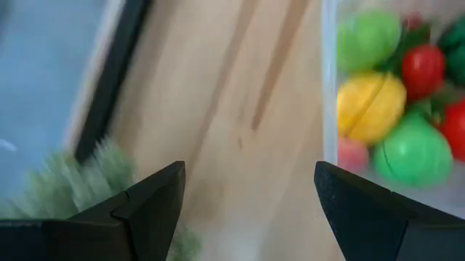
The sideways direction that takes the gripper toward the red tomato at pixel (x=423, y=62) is right.
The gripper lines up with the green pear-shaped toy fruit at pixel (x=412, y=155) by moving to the right.
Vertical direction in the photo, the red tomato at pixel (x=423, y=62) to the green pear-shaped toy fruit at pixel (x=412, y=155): down.
